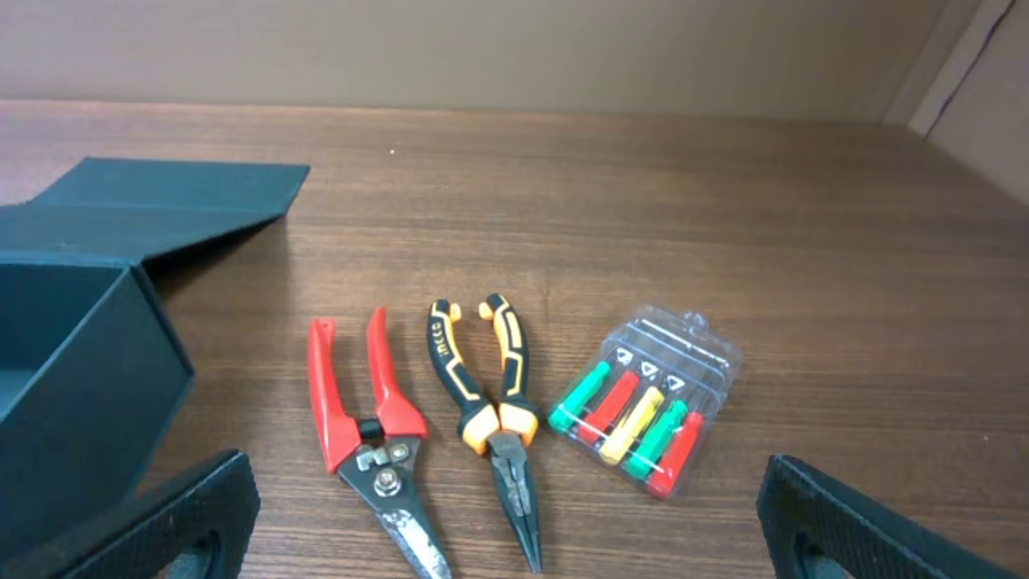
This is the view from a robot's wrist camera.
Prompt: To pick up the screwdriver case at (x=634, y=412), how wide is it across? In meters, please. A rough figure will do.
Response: 0.07 meters

